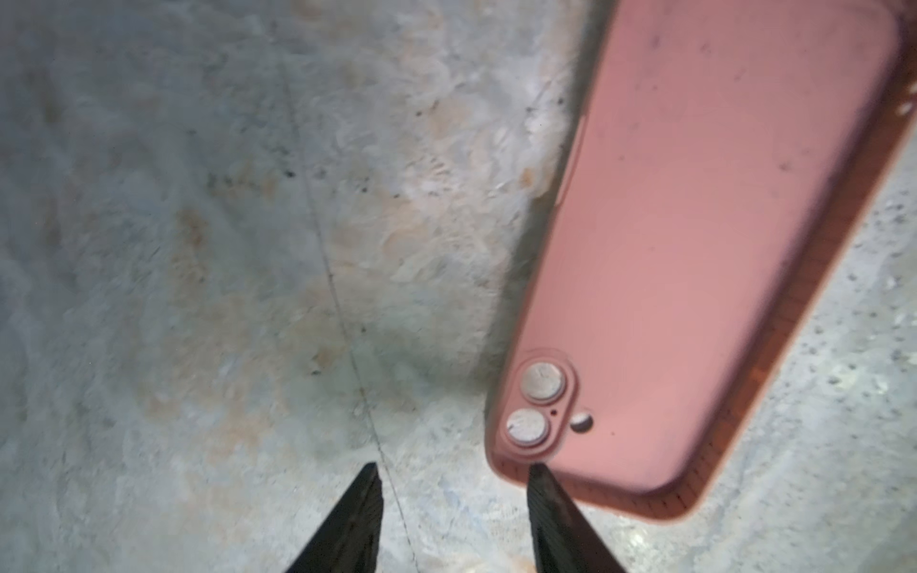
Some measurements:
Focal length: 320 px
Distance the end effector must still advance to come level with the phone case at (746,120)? around 33 mm
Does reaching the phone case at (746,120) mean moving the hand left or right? right
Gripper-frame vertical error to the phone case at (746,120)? up by 88 mm
